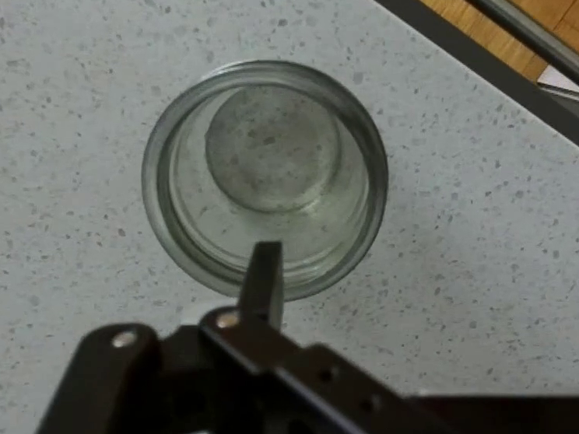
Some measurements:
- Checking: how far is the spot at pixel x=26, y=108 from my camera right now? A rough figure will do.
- Roughly 26 centimeters.
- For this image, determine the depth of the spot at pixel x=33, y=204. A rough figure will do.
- Roughly 27 centimeters.
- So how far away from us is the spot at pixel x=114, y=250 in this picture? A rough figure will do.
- Roughly 28 centimeters.
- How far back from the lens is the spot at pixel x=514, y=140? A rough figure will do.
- Roughly 27 centimeters.
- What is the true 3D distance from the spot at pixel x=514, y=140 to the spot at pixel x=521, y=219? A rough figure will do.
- Roughly 4 centimeters.
